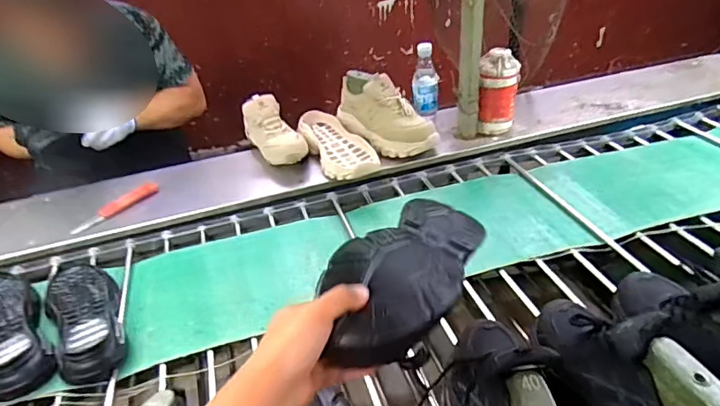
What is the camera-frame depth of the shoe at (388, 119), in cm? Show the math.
Edges: (347, 71), (424, 152)
Real size across the line of sight ≈ 27.2 cm
Size in pixels = √((424 - 347)² + (152 - 71)²) = 112 px
Focal length ≈ 510 px
Depth = focal length · real size / size in pixels = 510 · 27.2 / 112 = 123.9 cm
